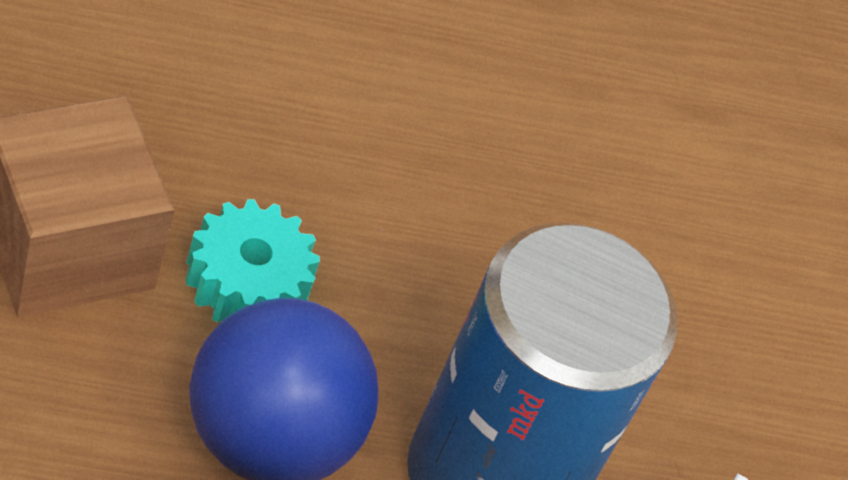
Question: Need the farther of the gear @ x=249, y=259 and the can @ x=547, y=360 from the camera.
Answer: the gear

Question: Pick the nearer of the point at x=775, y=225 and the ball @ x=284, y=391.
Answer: the ball @ x=284, y=391

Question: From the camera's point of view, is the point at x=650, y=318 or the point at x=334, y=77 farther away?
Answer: the point at x=334, y=77

